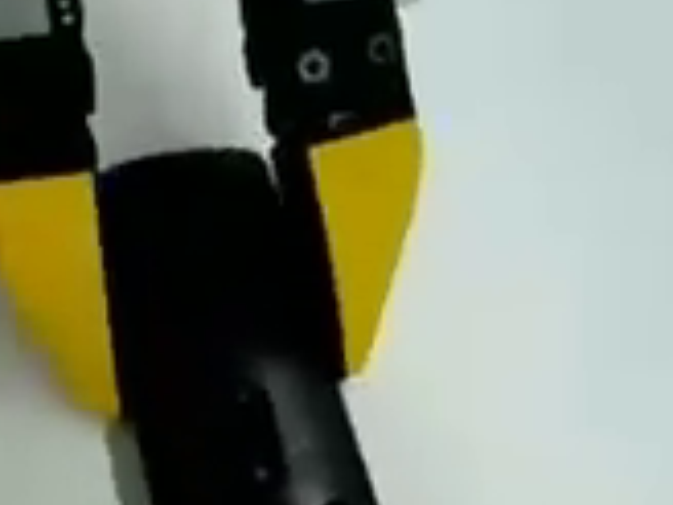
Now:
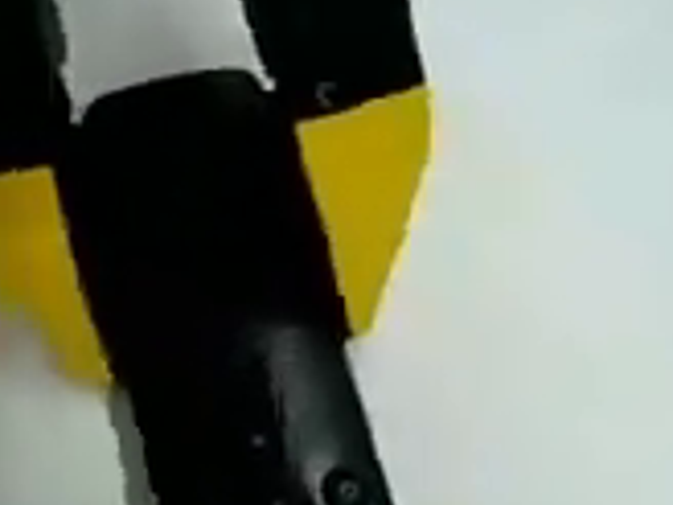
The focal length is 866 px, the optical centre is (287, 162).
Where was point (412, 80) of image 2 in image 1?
[407, 114]
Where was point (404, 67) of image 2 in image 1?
[400, 103]
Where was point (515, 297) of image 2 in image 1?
[477, 348]
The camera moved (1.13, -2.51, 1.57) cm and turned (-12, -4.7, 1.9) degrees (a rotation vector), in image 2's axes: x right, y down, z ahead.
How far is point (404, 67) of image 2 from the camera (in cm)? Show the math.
Same point in image 1: (400, 103)
Lens distortion: small
With the camera's turn undone = (400, 103) rotated by (12, 4.7, -1.9) degrees = (474, -92)
Shift in y = -92 - 67 = -159 px
Pixels from centre = -92 - 162 = -254 px
Depth = (focal length * move down - pixels from centre * move ahead) / shift = (866 * (-2.51) - (-254) * 1.57) / (-159) = (-2173.66 - (-398.78)) / (-159) = -1774.88 / (-159) = 11.2 cm
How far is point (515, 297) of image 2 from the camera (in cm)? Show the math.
Same point in image 1: (477, 348)
Lens distortion: too large to triangulate
Depth ≈ 15.8 cm
